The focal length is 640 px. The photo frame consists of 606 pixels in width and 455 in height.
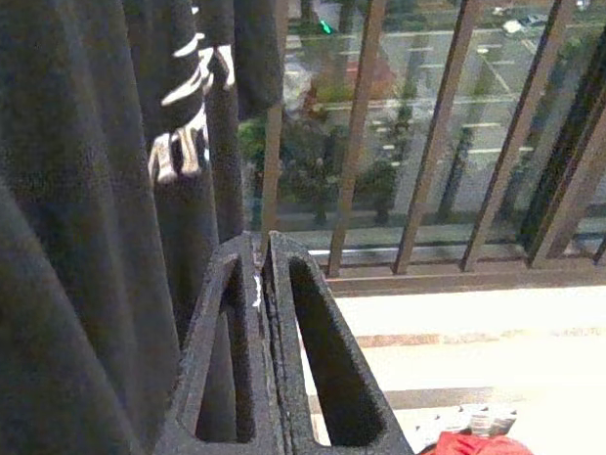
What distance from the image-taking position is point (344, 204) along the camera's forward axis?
1.19 m

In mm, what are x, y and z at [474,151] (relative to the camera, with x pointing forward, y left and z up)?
(1164, -289, 128)

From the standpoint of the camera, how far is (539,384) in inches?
58.37

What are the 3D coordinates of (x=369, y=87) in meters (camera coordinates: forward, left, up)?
(1.044, -0.101, 0.217)

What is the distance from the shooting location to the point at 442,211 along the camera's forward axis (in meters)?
1.25

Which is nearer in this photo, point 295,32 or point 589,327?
point 295,32

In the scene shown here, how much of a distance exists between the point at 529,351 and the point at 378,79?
699mm

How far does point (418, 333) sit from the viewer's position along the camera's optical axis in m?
1.25

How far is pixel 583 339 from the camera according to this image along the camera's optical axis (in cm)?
137.8

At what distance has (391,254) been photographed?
1.29m

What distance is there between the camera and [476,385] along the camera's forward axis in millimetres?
1392

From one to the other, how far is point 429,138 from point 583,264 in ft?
1.42

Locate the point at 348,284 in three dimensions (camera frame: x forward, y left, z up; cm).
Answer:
(126.0, -8.6, -11.1)

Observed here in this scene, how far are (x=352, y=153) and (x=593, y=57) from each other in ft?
1.27

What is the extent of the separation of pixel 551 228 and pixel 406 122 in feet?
1.19

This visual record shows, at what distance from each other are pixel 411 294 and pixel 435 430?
33.7 centimetres

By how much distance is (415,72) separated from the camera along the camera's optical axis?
104.0 centimetres

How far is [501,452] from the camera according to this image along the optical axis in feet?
3.07

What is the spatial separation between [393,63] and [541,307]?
0.60 meters
